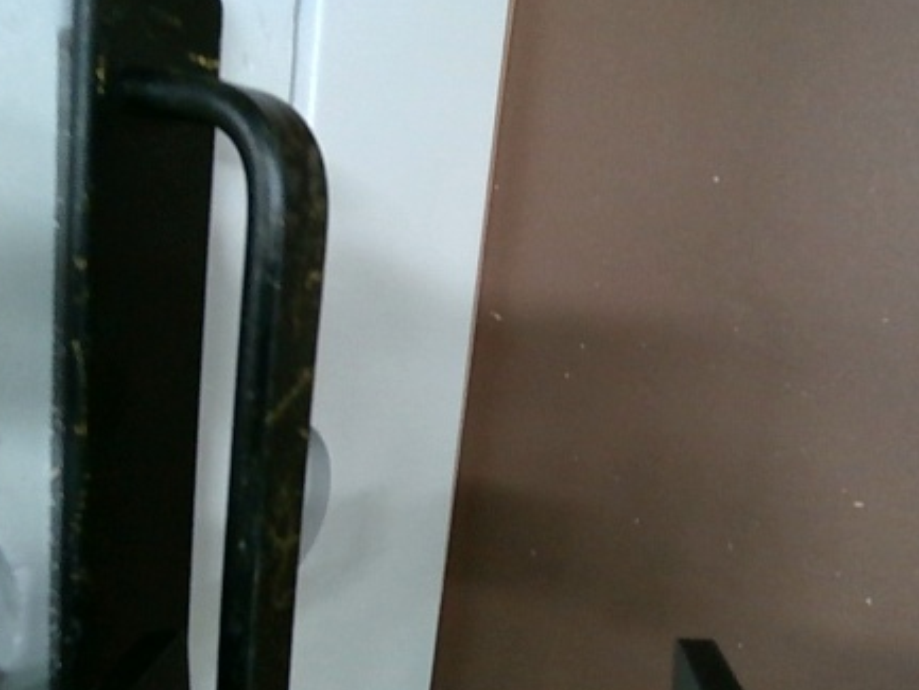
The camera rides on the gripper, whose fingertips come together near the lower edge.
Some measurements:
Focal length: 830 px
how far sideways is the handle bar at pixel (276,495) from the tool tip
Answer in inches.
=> Left 0.8 inches.
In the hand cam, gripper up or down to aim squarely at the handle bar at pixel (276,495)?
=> Up.
